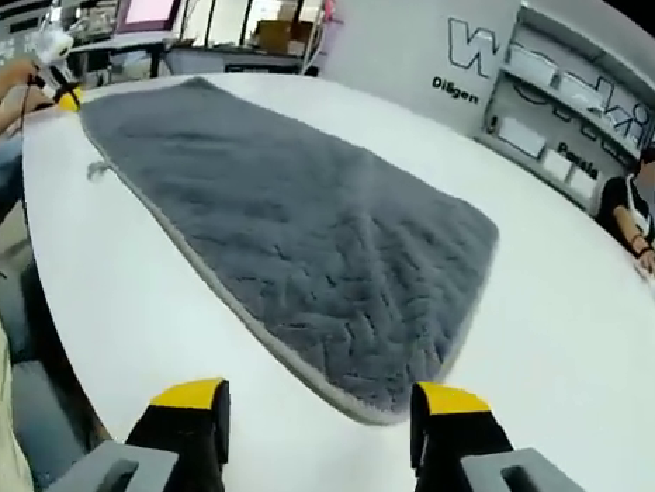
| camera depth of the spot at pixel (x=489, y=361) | 18.1 centimetres. |
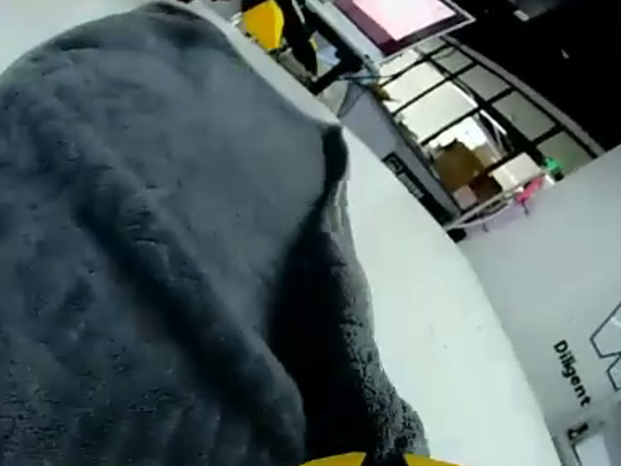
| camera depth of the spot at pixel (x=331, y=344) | 14.8 centimetres. |
